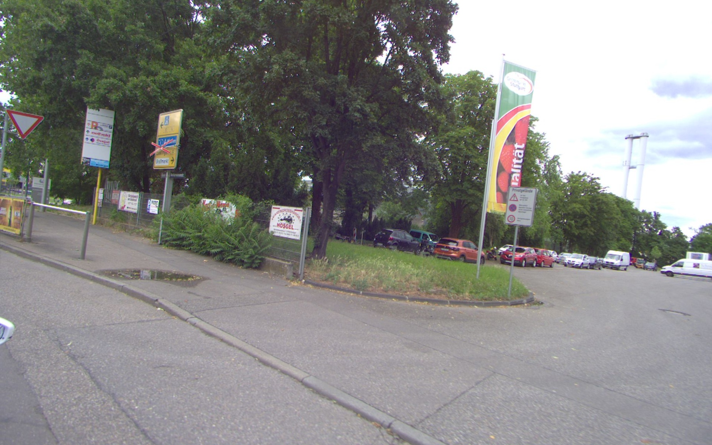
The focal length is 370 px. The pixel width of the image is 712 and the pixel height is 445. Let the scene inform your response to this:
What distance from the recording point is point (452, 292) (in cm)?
894

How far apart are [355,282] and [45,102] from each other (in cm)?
2177

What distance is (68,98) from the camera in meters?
17.0

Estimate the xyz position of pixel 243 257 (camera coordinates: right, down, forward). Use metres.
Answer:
(-2.77, 0.58, 8.86)

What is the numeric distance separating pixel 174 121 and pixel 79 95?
31.5ft

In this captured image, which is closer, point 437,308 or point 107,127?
point 437,308

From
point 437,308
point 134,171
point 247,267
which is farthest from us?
point 134,171

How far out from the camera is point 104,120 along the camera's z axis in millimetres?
16451

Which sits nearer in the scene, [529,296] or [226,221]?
[226,221]

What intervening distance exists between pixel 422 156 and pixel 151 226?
1048 centimetres

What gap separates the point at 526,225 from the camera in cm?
967

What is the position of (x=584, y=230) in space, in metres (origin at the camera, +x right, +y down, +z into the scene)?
(44.45, -0.42, 71.75)

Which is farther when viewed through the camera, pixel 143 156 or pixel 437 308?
pixel 143 156

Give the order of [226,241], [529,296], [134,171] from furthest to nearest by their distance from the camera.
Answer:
[134,171] > [529,296] > [226,241]

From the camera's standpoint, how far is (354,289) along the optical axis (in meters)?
8.00

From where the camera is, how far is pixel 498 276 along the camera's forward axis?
14.3 meters

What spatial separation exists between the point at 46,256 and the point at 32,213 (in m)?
2.15

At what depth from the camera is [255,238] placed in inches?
373

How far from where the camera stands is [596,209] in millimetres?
73199

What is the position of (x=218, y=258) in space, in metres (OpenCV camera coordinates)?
(-3.60, 0.64, 9.51)

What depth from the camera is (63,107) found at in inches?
736

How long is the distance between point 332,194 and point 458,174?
22.9 meters

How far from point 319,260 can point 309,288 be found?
304cm
